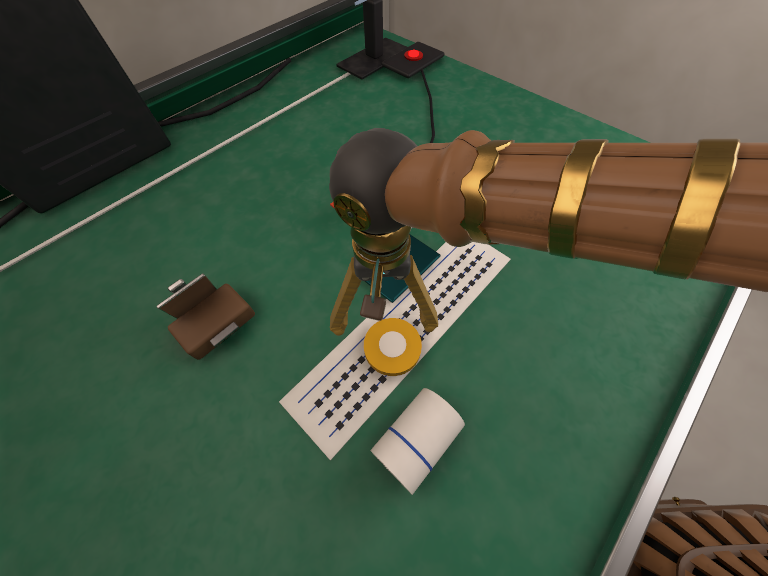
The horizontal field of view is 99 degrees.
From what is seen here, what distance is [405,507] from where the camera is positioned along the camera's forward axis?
0.561m

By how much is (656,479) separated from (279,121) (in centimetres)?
131.2

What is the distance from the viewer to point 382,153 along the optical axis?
0.270m

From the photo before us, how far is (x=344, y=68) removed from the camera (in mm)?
1240

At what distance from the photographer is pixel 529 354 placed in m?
0.692

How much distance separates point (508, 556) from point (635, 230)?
1.910ft

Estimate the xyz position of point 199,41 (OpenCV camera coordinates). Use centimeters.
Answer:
(-106.2, -141.9, 190.0)

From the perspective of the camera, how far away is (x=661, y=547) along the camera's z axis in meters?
0.836

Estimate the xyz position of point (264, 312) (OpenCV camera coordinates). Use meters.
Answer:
(-0.271, 0.056, 0.749)

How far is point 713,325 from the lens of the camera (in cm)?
70.0

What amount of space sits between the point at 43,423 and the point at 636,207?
962 millimetres

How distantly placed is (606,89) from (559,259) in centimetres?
196.3

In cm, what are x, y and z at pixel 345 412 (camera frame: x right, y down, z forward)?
(-7.4, 24.0, 63.6)

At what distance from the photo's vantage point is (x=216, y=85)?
1.146m

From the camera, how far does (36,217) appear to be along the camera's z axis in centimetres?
90.3

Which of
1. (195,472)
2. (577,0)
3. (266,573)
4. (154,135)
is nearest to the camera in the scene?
(266,573)

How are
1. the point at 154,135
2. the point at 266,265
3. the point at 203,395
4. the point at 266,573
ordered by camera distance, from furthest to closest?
1. the point at 154,135
2. the point at 266,265
3. the point at 203,395
4. the point at 266,573

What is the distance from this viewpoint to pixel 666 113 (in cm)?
193.8

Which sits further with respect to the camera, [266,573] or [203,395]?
[203,395]

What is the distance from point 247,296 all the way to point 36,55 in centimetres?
69.8

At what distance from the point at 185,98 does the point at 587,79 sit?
2301mm

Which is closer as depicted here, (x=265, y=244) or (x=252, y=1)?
(x=265, y=244)
